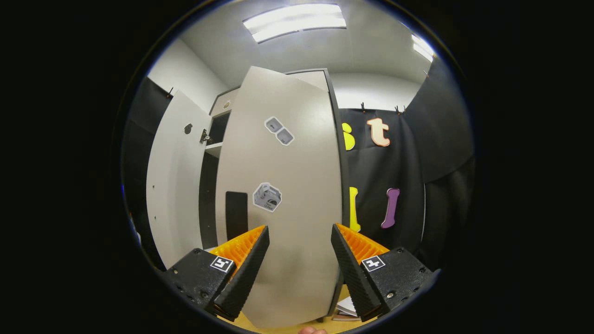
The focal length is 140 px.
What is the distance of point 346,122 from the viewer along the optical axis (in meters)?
0.78

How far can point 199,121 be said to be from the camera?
35.0 cm

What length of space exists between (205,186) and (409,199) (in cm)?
106.1

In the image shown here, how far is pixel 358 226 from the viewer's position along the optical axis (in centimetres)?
67.2

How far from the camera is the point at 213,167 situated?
0.48 metres

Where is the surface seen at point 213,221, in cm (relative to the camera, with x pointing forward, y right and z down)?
(46.2, -33.8, 20.1)

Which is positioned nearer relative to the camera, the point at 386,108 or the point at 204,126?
the point at 204,126

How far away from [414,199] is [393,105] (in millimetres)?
869

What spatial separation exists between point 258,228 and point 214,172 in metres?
0.46

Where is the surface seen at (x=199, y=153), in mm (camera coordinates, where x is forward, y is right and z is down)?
(389, -341, -96)

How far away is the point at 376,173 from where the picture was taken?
2.301ft

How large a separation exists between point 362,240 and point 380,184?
2.359 ft

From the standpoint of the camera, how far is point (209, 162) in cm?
44.9

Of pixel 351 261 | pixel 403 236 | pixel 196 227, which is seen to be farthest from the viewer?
pixel 403 236

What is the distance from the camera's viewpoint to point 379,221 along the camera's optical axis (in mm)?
657

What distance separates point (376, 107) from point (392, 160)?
48.7 cm

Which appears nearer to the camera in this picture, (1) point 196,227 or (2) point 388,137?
(1) point 196,227

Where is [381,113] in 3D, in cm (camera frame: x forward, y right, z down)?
(76.2, 61.2, -53.0)

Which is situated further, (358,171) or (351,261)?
(358,171)

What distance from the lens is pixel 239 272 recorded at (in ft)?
0.21

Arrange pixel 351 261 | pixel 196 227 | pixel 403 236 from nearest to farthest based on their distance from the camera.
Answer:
1. pixel 351 261
2. pixel 196 227
3. pixel 403 236

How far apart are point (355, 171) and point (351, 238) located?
2.210 feet

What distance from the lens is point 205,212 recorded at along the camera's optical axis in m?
0.42
